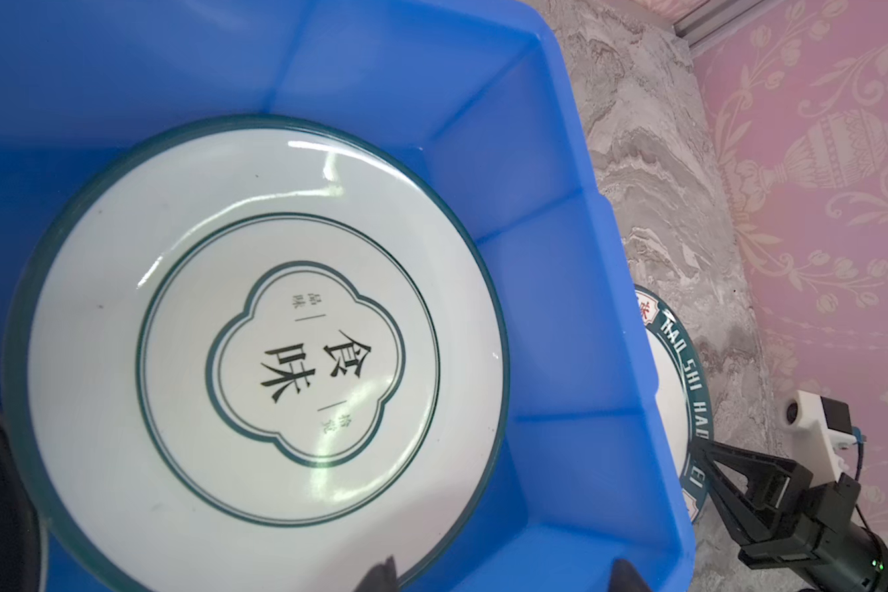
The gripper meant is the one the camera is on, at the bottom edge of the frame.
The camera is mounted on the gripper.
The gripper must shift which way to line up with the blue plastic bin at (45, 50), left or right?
left
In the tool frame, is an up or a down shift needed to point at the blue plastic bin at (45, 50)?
up
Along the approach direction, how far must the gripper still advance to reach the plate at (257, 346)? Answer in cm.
8.8 centimeters
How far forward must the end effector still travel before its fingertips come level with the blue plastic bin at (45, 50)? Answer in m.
0.077 meters
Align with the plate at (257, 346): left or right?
left
